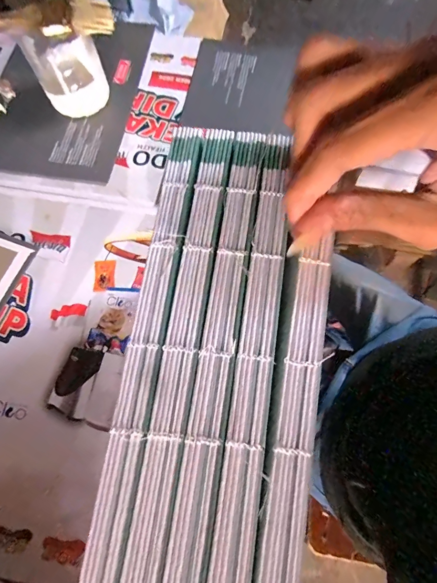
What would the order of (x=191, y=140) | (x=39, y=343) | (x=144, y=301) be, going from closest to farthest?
(x=144, y=301), (x=191, y=140), (x=39, y=343)

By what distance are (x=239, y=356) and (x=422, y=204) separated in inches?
4.11

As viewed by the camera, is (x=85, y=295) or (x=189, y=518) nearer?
(x=189, y=518)

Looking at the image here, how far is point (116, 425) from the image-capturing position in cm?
14.1

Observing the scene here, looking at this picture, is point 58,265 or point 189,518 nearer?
point 189,518

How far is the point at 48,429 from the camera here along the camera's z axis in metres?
0.338

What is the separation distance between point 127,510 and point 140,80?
0.562 metres

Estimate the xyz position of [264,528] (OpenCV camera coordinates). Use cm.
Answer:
(1.8, 9.5, 13.0)

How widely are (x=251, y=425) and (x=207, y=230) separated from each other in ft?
0.320

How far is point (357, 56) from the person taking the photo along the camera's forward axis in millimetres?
130

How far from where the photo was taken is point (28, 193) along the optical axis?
0.433 meters

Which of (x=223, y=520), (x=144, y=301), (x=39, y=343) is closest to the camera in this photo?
(x=223, y=520)

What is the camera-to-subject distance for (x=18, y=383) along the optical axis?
356mm

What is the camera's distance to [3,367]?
0.362m

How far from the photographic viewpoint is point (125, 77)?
0.501 m

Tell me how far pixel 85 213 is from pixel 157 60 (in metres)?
0.291

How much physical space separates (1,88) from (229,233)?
450mm

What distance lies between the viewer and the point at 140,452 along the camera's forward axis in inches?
5.45

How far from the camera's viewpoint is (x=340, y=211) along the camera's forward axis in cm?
14.8

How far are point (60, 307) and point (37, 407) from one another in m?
0.112

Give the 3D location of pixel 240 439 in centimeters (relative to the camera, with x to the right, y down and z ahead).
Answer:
(0.9, 6.4, 14.0)

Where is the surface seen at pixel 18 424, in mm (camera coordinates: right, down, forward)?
(-210, 140, 339)
